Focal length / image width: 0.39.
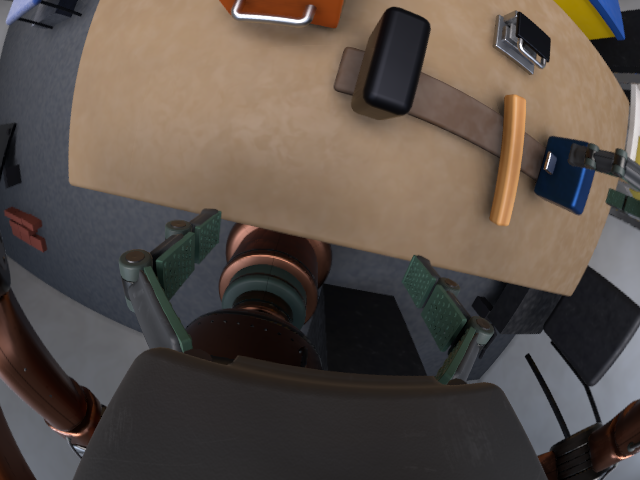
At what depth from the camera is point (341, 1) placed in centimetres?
20.4

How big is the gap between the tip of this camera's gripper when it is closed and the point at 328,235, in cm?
27.2

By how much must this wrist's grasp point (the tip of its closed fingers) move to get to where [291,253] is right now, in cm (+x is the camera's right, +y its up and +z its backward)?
(-9.8, -4.1, -69.1)

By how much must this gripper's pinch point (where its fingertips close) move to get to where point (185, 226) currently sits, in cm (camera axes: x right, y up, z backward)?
(-7.2, 1.3, 4.9)

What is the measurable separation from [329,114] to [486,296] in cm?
177.0

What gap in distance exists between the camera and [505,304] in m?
1.21

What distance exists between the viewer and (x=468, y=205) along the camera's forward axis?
42.1cm

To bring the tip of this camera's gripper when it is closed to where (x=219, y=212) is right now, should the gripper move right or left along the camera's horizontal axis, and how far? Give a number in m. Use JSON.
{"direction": "left", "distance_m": 0.065}

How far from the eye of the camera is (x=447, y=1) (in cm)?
25.9

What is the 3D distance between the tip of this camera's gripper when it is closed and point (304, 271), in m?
0.68

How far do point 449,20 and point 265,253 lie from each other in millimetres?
804

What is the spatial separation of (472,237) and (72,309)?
9.388 ft

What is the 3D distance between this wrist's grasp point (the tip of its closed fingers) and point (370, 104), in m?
0.18

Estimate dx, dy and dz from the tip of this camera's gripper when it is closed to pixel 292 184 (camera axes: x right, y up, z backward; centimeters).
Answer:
(-4.4, 9.8, -23.3)

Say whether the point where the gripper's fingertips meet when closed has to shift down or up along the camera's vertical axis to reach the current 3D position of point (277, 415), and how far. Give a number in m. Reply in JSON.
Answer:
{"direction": "down", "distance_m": 0.023}

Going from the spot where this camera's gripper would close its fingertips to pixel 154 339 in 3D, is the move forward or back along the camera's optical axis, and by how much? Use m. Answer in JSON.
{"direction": "back", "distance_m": 0.107}

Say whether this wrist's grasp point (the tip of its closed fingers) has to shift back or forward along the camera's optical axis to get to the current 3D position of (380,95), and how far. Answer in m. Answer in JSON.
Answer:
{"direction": "forward", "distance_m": 0.057}

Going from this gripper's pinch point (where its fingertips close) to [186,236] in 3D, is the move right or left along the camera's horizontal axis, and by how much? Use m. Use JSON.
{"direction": "left", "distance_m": 0.067}

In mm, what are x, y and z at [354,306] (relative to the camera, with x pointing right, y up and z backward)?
(182, -350, -1266)

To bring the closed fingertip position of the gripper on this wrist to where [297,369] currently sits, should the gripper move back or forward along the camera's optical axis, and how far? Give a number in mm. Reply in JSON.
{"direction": "back", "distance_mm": 119}
